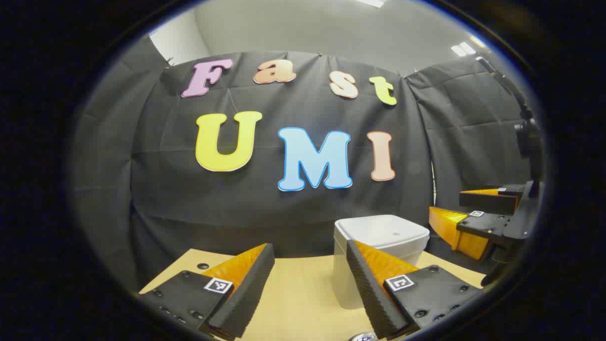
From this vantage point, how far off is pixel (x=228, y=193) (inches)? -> 27.2 inches.
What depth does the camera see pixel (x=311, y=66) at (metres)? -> 0.814 metres.
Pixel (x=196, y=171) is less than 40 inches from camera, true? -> Yep.
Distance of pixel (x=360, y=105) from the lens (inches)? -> 32.7 inches.
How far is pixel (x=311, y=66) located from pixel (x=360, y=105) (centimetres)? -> 41.9 centimetres.
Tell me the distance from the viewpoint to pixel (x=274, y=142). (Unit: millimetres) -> 744 millimetres.
